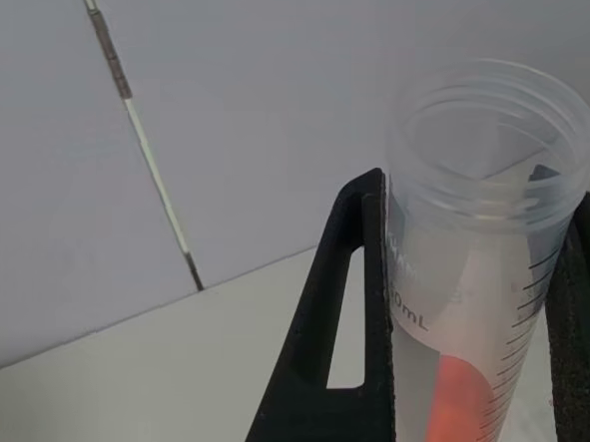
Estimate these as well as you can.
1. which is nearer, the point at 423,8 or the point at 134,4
the point at 134,4
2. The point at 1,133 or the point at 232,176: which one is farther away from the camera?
the point at 232,176
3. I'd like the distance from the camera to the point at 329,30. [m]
0.337 m
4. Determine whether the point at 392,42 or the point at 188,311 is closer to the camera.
the point at 392,42
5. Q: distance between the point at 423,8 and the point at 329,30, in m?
0.056 m
